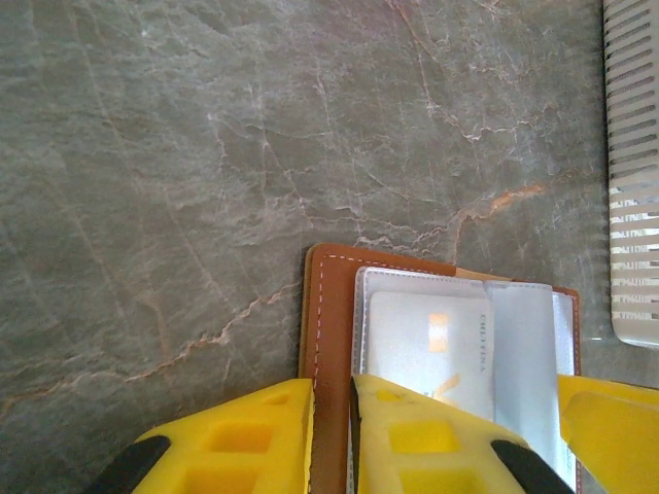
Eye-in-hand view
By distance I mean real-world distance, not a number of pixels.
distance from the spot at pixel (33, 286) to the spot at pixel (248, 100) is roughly 6 cm
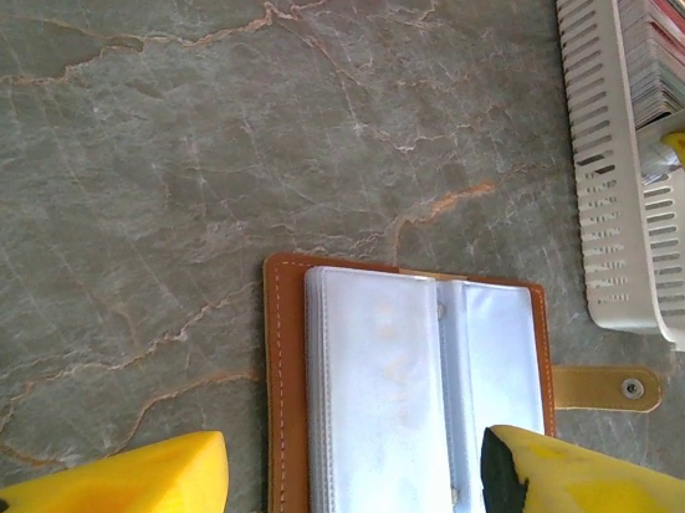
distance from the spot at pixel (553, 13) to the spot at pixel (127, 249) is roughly 34 cm
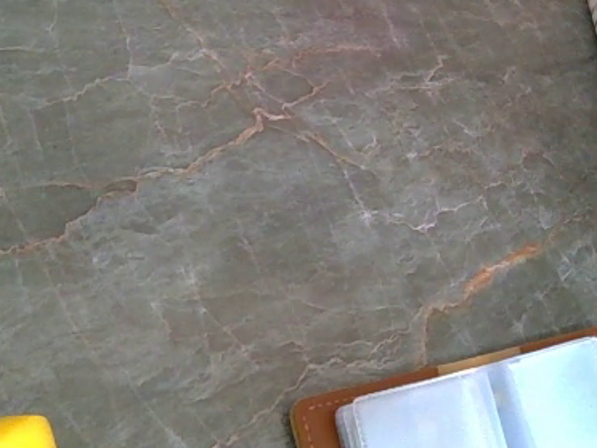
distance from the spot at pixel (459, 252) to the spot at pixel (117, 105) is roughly 14 cm
